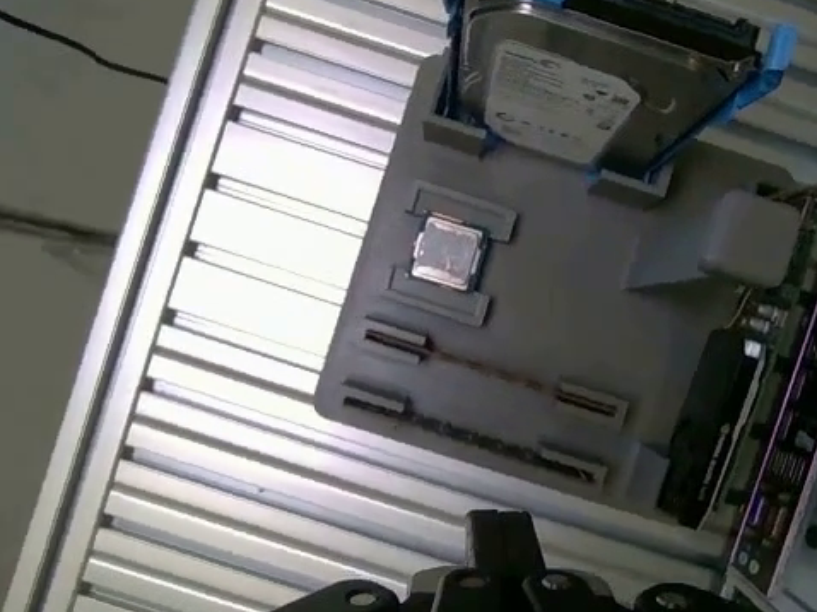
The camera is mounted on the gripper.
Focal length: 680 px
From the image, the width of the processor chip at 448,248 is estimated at 3.4 cm.
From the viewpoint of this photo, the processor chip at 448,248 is 35.3 cm away.
